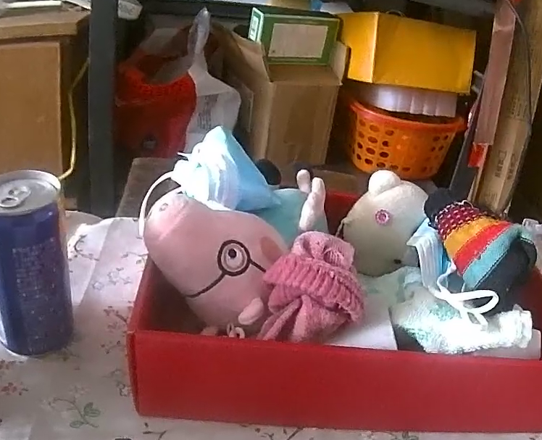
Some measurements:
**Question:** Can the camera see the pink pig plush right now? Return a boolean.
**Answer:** true

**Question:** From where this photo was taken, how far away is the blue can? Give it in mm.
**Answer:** 291

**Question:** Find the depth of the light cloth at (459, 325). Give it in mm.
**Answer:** 290

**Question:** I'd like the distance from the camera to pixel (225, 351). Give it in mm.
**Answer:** 274

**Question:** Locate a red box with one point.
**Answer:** (351, 380)

